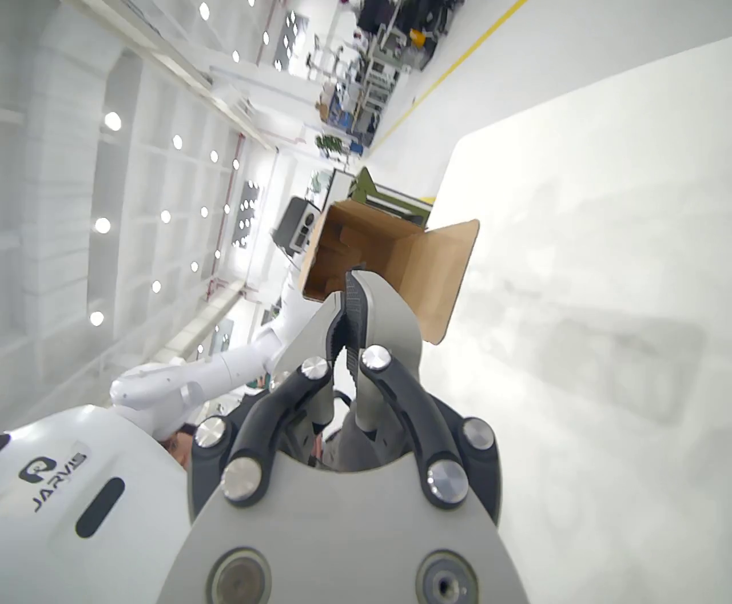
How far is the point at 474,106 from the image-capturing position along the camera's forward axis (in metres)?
1.45

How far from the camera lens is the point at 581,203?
301 mm

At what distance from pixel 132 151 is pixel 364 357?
5079 millimetres

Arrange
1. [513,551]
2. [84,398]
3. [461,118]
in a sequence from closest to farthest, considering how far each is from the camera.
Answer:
[513,551] → [461,118] → [84,398]

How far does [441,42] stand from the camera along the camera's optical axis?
2.13 meters

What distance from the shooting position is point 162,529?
0.29 metres

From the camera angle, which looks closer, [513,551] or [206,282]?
[513,551]

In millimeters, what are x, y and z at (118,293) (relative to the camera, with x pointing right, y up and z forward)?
(-3712, -113, 3949)

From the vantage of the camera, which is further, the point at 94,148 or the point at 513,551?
the point at 94,148

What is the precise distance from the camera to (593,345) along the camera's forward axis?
25.2 centimetres

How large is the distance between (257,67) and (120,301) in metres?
4.03

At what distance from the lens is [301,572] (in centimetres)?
4.3

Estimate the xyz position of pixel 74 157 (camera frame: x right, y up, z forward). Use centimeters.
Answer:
(-345.7, 154.2, 296.2)

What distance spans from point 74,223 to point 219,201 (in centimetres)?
273.9

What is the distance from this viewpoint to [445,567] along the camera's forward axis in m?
0.04

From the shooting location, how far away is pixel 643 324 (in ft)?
0.70

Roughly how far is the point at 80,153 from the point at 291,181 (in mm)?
3085

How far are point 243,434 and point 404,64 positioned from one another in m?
3.09

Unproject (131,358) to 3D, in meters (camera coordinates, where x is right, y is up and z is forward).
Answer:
(-3.901, -1.228, 4.384)

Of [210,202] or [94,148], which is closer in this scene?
[94,148]

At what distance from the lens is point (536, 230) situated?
0.36m

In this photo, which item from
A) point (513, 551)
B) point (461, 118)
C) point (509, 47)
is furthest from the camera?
point (461, 118)

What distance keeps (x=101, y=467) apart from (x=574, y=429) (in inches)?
20.57
